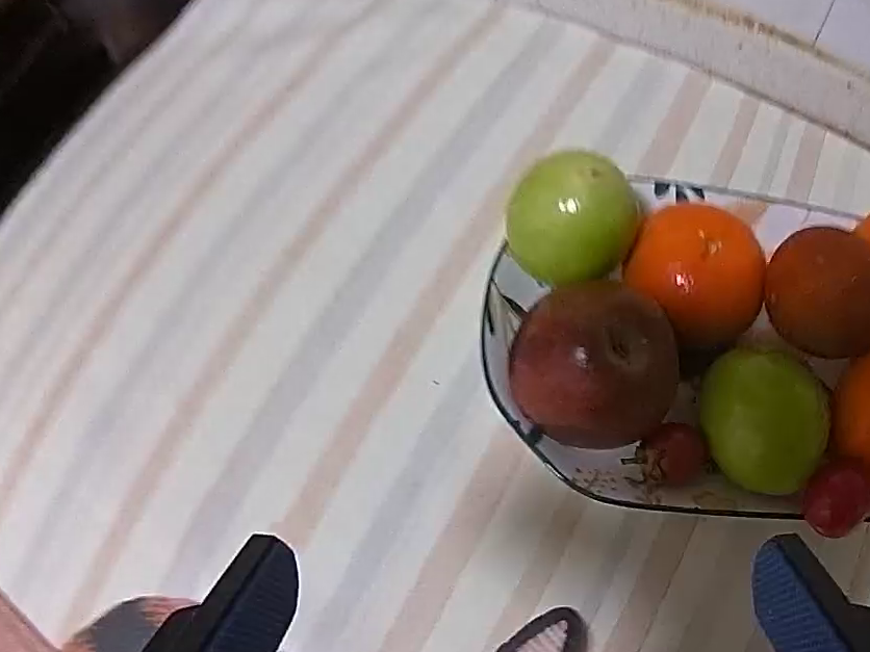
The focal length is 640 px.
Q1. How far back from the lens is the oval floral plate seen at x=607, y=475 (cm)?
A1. The oval floral plate seen at x=607, y=475 sits about 24.9 centimetres away.

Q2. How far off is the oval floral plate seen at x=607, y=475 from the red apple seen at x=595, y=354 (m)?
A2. Roughly 0.056 metres in a straight line.

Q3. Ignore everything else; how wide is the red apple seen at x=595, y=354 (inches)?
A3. 2.4 inches, roughly.

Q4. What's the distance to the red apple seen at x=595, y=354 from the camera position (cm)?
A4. That's 22.0 centimetres.

